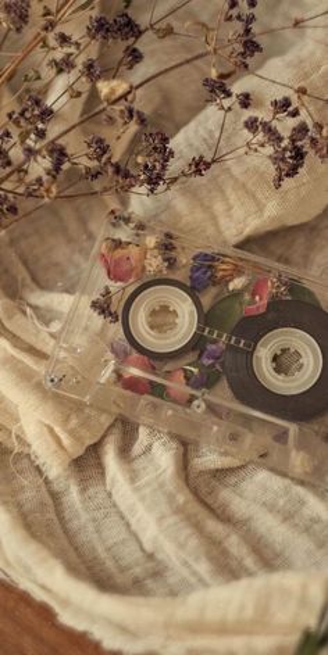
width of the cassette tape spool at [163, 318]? approx. 0.027 metres
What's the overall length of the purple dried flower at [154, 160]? approx. 0.018 metres
